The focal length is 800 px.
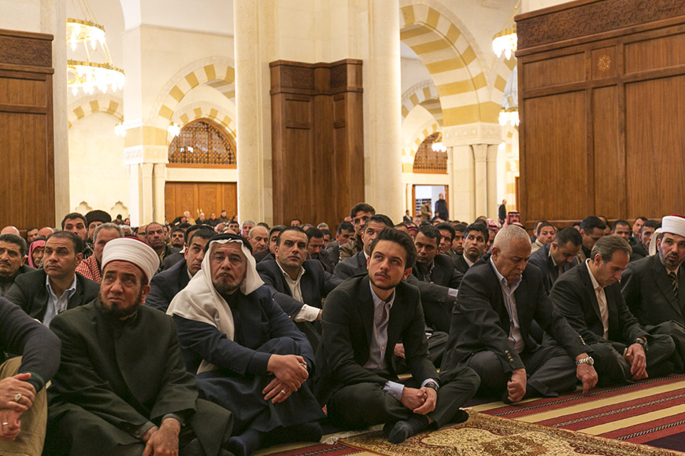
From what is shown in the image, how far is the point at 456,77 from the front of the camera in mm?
13073

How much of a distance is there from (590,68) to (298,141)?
3.84 m

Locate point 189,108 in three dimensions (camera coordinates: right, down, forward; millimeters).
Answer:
(-3421, -2688, 18040)

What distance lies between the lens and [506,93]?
69.5 ft

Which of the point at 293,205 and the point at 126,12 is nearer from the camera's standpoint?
the point at 293,205

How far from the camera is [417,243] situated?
16.9 feet

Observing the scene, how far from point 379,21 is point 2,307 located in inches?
301

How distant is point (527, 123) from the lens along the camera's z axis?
783cm

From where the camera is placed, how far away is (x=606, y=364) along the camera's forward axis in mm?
3997

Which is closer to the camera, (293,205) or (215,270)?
(215,270)

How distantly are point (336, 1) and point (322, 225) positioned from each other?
292 centimetres

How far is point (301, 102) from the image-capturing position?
988 centimetres

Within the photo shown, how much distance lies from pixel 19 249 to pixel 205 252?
1411mm

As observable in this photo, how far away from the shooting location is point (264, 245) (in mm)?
5966

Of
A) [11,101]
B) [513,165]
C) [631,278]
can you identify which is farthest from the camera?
[513,165]

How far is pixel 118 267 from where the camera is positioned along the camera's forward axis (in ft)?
8.99

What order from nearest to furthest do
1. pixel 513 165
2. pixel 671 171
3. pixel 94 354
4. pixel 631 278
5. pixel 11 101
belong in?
pixel 94 354 < pixel 631 278 < pixel 671 171 < pixel 11 101 < pixel 513 165

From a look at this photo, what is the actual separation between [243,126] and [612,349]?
21.7 feet

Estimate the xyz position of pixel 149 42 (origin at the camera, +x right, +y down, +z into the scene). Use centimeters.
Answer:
(-339, -329, 1424)

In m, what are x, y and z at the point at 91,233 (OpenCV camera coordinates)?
(-2.02, 0.05, 6.55)

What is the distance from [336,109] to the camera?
32.3 feet

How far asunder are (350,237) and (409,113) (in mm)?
15005

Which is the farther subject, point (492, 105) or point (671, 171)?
point (492, 105)
